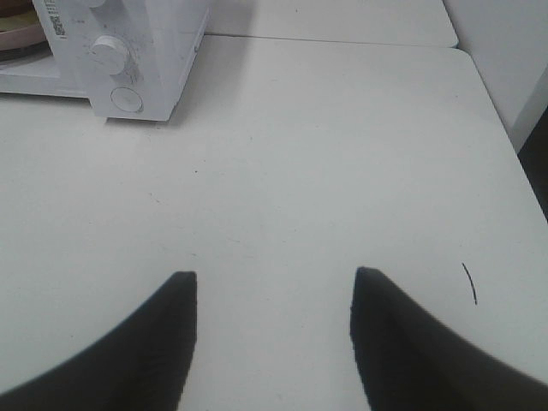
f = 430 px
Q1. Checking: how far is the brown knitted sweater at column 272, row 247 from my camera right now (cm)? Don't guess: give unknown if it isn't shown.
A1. unknown

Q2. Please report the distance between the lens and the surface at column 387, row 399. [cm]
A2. around 9.4 centimetres

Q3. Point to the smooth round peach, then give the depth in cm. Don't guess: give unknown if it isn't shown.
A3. unknown

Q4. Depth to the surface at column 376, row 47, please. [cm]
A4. around 68.7 centimetres

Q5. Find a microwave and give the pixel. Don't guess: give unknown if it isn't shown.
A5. column 162, row 51

